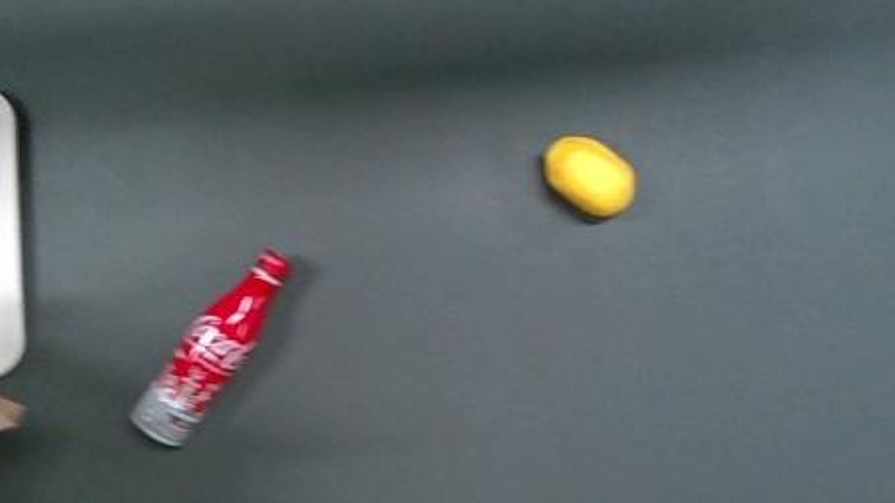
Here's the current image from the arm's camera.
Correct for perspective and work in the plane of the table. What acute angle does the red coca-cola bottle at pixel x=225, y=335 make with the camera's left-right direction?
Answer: approx. 52 degrees
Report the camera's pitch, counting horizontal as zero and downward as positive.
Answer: approx. 88 degrees
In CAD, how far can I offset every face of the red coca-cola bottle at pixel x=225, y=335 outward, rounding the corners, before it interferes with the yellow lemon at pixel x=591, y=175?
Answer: approx. 235 mm
